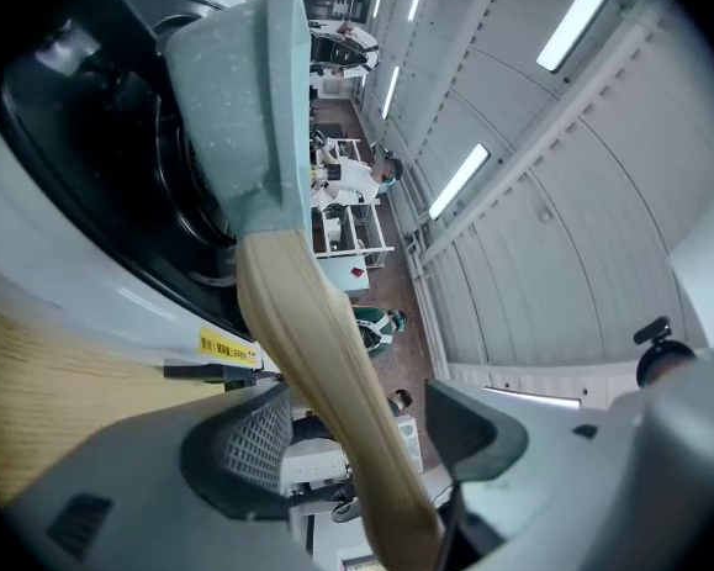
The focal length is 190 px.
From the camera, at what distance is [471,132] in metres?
1.840

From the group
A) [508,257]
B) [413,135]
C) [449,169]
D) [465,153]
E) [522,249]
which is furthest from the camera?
[413,135]

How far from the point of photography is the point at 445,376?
2.518 meters

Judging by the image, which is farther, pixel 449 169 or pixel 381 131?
pixel 381 131

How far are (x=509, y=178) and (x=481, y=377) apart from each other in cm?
261.2

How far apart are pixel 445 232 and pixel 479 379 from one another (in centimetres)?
226.0

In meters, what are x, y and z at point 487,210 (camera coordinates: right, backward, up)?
(1.623, -1.940, 0.952)

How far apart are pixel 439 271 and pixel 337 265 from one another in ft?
5.995

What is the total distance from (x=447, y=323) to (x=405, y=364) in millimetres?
1029

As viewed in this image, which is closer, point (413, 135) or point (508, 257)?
point (508, 257)

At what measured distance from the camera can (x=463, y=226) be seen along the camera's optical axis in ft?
7.565

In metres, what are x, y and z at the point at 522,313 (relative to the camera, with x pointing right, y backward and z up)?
(1.818, -1.621, -0.305)

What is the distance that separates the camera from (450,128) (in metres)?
2.184

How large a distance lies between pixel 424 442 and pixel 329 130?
727.6 centimetres

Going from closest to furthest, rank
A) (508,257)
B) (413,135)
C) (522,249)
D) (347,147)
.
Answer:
(522,249), (508,257), (413,135), (347,147)

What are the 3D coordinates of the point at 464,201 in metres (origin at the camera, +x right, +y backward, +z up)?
(1.522, -2.302, 1.209)

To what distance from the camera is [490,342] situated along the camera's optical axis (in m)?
2.090

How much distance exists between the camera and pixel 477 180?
1986mm

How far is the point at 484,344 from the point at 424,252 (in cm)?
182.8

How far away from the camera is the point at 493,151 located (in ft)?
5.320

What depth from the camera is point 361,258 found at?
2.748 m

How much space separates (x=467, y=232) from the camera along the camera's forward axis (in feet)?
7.698
